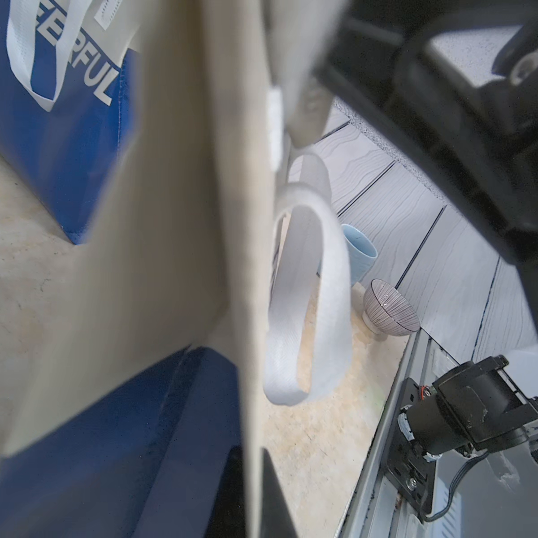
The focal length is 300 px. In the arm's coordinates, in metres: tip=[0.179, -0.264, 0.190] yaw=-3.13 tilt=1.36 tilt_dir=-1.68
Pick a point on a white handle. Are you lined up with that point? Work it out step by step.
White handle: pixel (24, 28)
Where the gripper would land if it went straight down: below the picture
Gap right in the picture ≈ -0.205 m
Gap up in the picture ≈ 0.293 m
Picture right, in the arm's axes = (cos(yaw), sin(yaw)) = (cos(-3.13), sin(-3.13)) = (-1.000, -0.012)
Picture up, in the arm's axes = (-sin(yaw), cos(yaw)) = (0.012, -1.000)
Move = gap right * picture right + gap up * picture up = -0.205 * (-1.000, -0.012) + 0.293 * (0.012, -1.000) = (0.209, -0.291) m
New position = tip + move = (0.179, -0.264) + (0.209, -0.291) = (0.388, -0.555) m
Length of the move = sqrt(0.209^2 + (-0.291)^2) = 0.358 m
Lined up (within 0.02 m)? 0.358 >= 0.02, so no
